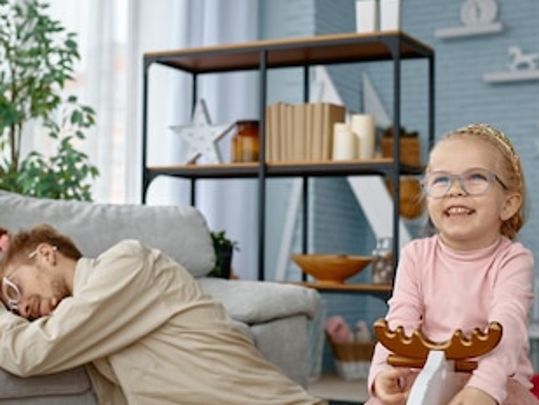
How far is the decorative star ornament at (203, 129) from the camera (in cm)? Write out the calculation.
Endpoints: (201, 97), (201, 163)
Actual size ≈ 26.2 cm
Size in the image = 163 − 97 = 66 px
Focal length ≈ 1100 px
Depth = focal length × actual size ÷ size in the image = 1100 × 26.2 ÷ 66 = 436.7 cm
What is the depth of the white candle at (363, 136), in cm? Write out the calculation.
Endpoints: (361, 113), (369, 159)
Actual size ≈ 17.4 cm
Size in the image = √((369 − 361)² + (159 − 113)²) = 47 px
Depth = focal length × actual size ÷ size in the image = 1100 × 17.4 ÷ 47 = 407.2 cm
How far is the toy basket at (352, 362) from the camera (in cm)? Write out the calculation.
Endpoints: (329, 345), (375, 345)
Actual size ≈ 24.4 cm
Size in the image = 375 − 329 = 46 px
Depth = focal length × actual size ÷ size in the image = 1100 × 24.4 ÷ 46 = 583.5 cm
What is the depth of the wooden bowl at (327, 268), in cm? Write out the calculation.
Endpoints: (292, 260), (371, 262)
Actual size ≈ 29.9 cm
Size in the image = √((371 − 292)² + (262 − 260)²) = 79 px
Depth = focal length × actual size ÷ size in the image = 1100 × 29.9 ÷ 79 = 416.3 cm
